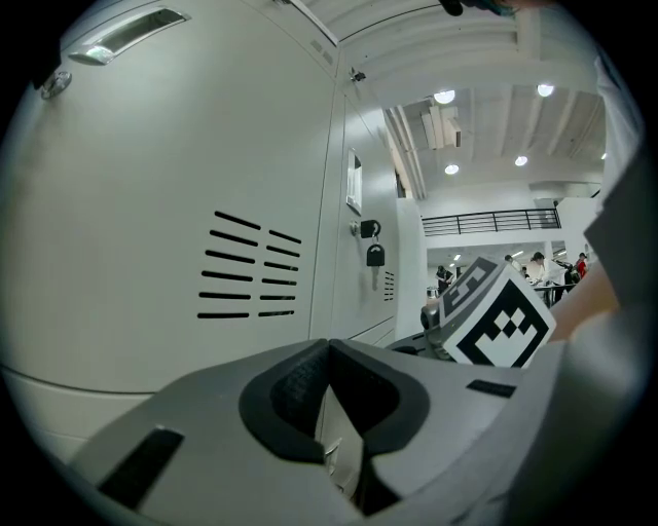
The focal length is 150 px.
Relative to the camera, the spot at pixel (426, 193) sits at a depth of 538.1 cm.
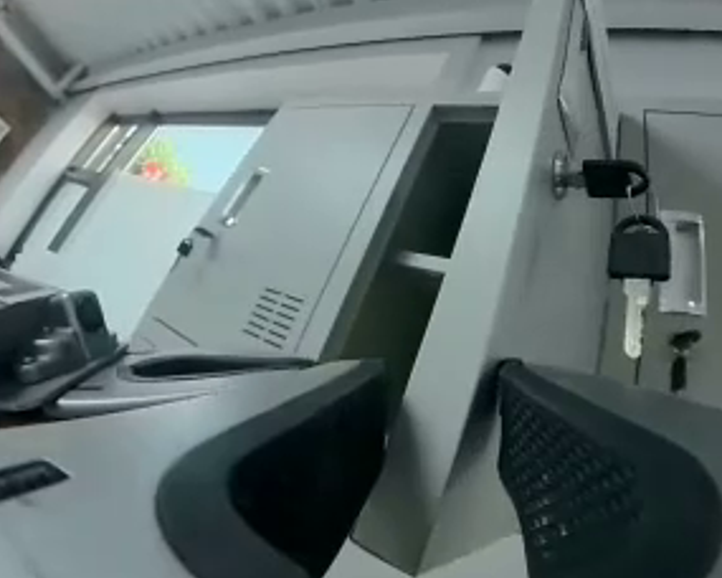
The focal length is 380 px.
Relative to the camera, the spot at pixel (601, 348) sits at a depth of 28.6 cm.
